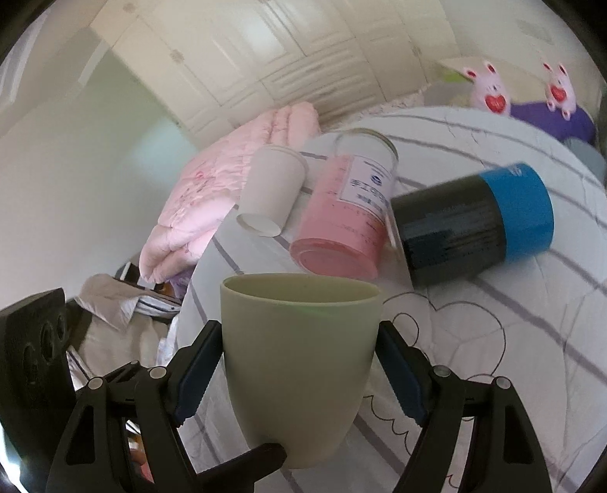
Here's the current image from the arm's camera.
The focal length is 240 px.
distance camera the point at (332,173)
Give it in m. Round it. Somewhere near 0.18m.
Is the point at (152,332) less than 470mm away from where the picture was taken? No
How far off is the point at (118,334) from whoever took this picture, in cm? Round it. 60cm, roughly.
